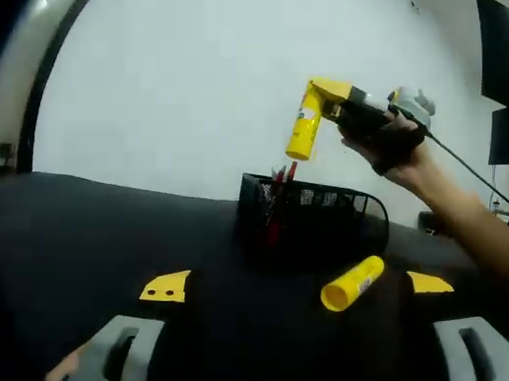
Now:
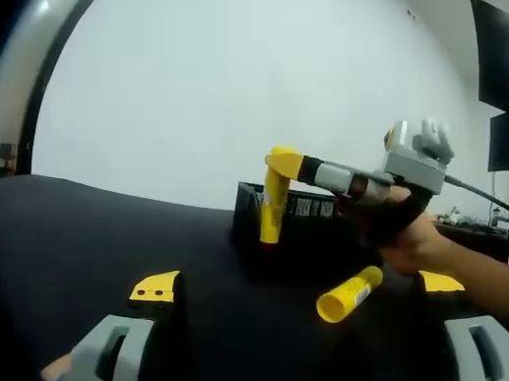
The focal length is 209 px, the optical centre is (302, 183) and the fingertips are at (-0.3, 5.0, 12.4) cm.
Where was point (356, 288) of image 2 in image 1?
[358, 278]
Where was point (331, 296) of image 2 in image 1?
[335, 286]
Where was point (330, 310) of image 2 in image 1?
[334, 299]
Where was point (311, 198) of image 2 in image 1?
[314, 189]
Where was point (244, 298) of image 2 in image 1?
[251, 289]
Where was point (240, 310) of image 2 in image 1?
[247, 301]
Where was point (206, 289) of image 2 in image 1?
[213, 282]
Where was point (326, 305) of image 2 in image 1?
[330, 295]
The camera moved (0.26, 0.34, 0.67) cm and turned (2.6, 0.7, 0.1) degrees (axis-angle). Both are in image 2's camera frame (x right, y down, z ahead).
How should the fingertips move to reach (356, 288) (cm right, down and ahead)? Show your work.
Same point in image 1: (358, 278)
Lens distortion: too large to triangulate
Depth by eye ≈ 17.7 cm
Right of the camera ≈ 5.1 cm
Down from the camera ≈ 10.1 cm
Offset = (right, down, depth) − fingertips = (5.1, 10.1, 17.7) − (-0.3, 5.0, 12.4) = (5.4, 5.1, 5.3) cm
If I closed now, would that point be between the fingertips? no
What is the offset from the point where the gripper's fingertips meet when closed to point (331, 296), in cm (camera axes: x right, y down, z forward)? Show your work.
Same point in image 1: (335, 286)
Lens distortion: too large to triangulate
Depth by eye ≈ 15.7 cm
Right of the camera ≈ 2.4 cm
Down from the camera ≈ 9.6 cm
Offset = (right, down, depth) − fingertips = (2.4, 9.6, 15.7) − (-0.3, 5.0, 12.4) = (2.7, 4.6, 3.3) cm
If I closed now, would that point be between the fingertips? no
